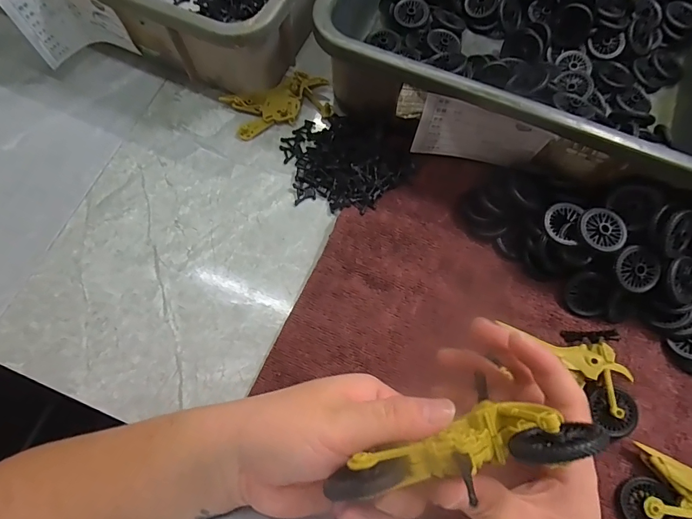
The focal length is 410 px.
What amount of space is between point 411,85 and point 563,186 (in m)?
0.16

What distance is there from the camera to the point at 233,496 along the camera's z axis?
21.5cm

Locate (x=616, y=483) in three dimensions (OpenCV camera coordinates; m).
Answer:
(0.202, 0.167, 0.308)

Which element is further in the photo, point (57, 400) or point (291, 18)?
point (57, 400)

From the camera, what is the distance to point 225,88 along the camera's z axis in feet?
1.37

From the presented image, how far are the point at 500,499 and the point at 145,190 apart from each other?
1.222ft

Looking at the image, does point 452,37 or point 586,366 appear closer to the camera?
point 586,366

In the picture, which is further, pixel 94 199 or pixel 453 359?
pixel 94 199

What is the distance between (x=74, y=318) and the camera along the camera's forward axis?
0.35 metres

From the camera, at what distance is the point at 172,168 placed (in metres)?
0.40

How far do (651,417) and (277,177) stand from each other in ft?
1.24

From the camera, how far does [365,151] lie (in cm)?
38.8

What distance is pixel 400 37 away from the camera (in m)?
0.44

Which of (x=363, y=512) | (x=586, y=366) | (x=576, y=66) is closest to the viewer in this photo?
(x=363, y=512)

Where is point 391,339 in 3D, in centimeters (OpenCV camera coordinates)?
(3.8, 6.7, 34.3)

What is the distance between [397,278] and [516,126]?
0.16m

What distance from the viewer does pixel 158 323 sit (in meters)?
0.35

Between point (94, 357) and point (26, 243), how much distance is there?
0.13 m

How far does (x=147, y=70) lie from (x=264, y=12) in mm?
173

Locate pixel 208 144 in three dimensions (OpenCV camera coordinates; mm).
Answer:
(-136, -113, 405)

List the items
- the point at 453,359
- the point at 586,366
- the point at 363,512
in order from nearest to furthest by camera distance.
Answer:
the point at 363,512, the point at 453,359, the point at 586,366

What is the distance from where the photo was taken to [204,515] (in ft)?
0.74

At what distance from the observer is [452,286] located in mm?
356
